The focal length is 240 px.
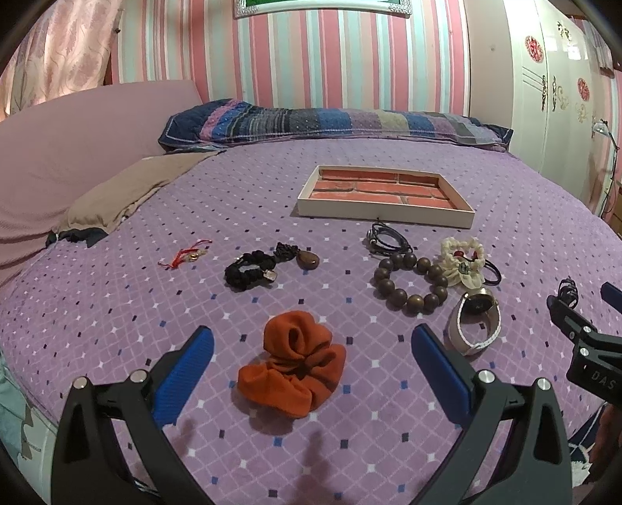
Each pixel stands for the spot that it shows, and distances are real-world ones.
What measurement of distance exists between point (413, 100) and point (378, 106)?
0.312 m

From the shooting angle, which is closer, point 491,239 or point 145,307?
point 145,307

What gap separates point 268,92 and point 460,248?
1863mm

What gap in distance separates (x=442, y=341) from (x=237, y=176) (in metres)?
0.689

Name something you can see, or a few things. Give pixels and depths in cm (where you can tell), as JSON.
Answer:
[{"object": "white-strapped watch", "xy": [473, 323], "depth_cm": 22.6}, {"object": "orange scrunchie", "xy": [295, 364], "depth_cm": 18.3}, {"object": "black scrunchie", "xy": [250, 270], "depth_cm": 28.7}, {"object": "red string charm", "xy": [185, 254]}, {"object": "cream scrunchie", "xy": [462, 260], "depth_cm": 29.5}, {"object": "wooden bead bracelet", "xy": [409, 281]}]

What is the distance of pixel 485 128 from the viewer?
1.219 m

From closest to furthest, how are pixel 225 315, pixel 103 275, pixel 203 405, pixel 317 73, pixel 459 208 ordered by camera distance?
pixel 203 405
pixel 225 315
pixel 103 275
pixel 459 208
pixel 317 73

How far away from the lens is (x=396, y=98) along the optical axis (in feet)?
5.092

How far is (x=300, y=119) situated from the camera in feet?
3.855

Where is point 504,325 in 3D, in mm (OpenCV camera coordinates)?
(233, 87, 212)

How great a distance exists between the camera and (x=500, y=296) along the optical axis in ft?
0.805

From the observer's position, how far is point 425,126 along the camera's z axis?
1137mm

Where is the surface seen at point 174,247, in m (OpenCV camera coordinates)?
(-0.237, -0.008, 0.374)

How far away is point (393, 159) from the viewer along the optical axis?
77.8cm

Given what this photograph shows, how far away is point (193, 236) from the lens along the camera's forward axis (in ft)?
1.312

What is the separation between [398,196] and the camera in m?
0.508

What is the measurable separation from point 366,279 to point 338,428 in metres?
0.181

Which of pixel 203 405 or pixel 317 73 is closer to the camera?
pixel 203 405
